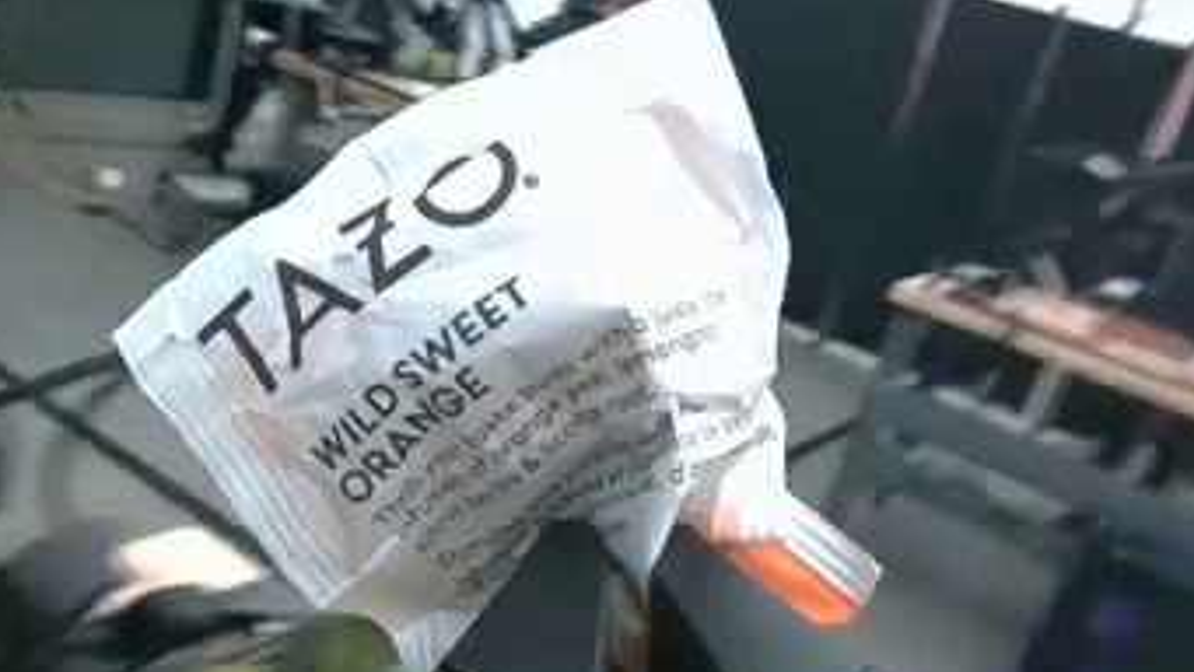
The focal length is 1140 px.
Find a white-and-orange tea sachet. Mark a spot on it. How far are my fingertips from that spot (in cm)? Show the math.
Where the fingertips would meet: at (643, 584), depth: about 10.9 cm
White-and-orange tea sachet: at (488, 348), depth: about 10.2 cm
Ahead = object depth - fingertip depth = 10.2 - 10.9 = -0.7 cm
Right of the fingertips: about -1.4 cm
Down from the fingertips: about -2.2 cm
Distance = sqrt(ahead^2 + right^2 + down^2) = sqrt((-0.7)^2 + (-1.4)^2 + (-2.2)^2) = 2.7 cm
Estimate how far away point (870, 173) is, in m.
4.845
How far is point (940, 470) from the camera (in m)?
3.369
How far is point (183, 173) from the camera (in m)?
4.564
